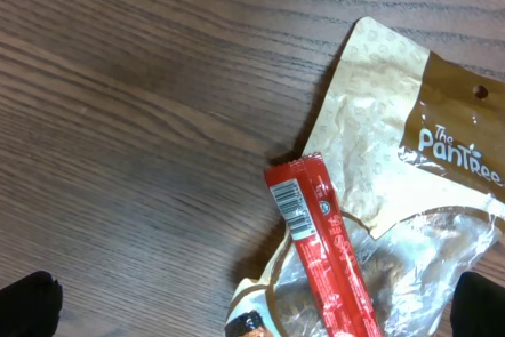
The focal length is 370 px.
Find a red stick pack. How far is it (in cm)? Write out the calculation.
Position in the image: (299, 183)
Edge pixels: (308, 276), (355, 258)
Apparent span = sqrt((355 - 308)**2 + (276 - 258)**2) = 50 px
Real span ~ 2.7 cm
Depth = focal length * real span / apparent span = 370 * 2.7 / 50 = 20.0 cm
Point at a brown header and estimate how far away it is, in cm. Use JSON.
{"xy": [467, 125], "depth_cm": 19.3}
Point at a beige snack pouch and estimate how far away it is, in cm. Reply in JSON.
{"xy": [451, 155], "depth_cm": 19.2}
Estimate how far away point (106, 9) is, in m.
0.19
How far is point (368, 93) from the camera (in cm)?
19.5
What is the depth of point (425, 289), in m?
0.21
